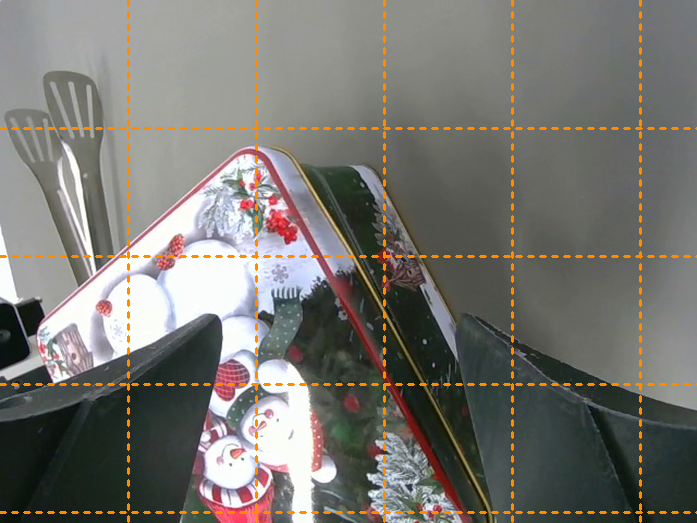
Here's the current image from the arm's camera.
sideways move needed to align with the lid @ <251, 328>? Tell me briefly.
Around 3.1 centimetres left.

